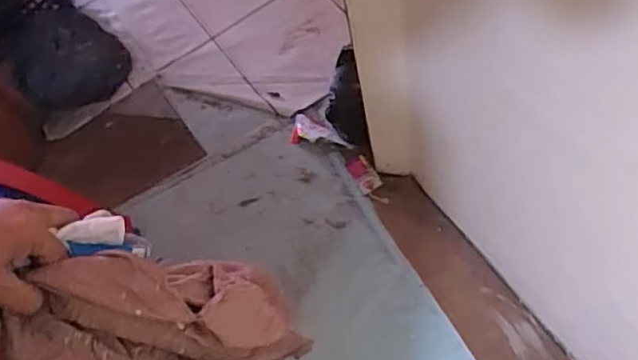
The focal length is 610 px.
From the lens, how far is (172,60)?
1.501m

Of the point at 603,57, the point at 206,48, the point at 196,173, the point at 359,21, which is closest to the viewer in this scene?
the point at 603,57

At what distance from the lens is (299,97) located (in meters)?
1.376

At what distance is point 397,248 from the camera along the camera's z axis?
3.935 ft

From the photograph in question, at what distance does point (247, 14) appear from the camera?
154.8 cm

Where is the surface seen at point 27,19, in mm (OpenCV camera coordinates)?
(-621, -343, 1353)

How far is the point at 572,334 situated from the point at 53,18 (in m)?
1.271

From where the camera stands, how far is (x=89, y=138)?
4.618 ft

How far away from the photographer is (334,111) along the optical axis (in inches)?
46.50

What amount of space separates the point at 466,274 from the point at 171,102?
777 mm

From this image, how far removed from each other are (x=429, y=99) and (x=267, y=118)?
484 millimetres

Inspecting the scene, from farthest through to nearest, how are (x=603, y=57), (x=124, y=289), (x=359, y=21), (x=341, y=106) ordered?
(x=341, y=106)
(x=359, y=21)
(x=603, y=57)
(x=124, y=289)

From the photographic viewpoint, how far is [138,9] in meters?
1.562

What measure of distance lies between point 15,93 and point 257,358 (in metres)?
0.959

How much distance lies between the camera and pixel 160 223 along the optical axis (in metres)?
1.289

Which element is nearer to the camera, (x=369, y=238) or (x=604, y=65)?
(x=604, y=65)

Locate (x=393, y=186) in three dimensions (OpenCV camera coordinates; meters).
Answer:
(0.153, 0.012, 1.248)

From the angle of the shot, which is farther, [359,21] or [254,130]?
[254,130]

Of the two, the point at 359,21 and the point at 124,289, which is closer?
the point at 124,289

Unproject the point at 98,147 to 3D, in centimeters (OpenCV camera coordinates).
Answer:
(-48.7, -7.2, 139.5)

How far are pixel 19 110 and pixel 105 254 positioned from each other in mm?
1006

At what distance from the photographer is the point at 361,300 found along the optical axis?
3.833ft

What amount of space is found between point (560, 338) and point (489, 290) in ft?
0.482
